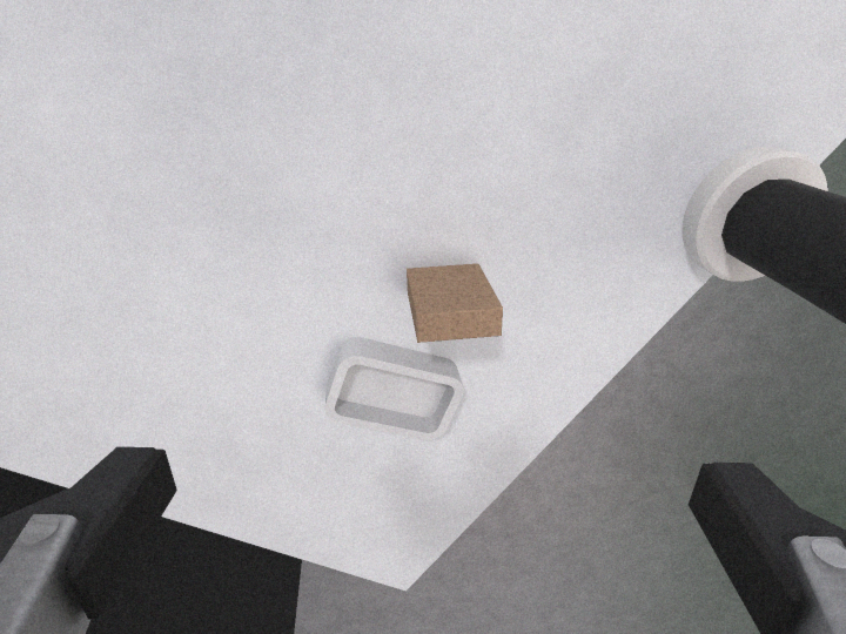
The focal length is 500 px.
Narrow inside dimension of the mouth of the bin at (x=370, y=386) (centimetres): 4.7
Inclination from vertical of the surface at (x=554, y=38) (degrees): 90
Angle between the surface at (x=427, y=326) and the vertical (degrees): 90
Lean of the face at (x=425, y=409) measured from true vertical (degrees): 89
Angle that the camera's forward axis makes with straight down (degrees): 29
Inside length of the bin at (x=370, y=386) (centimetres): 8.0
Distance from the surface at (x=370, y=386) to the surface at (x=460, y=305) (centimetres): 12.1
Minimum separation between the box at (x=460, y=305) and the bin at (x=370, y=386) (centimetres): 4.4
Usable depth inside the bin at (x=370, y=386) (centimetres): 1.9
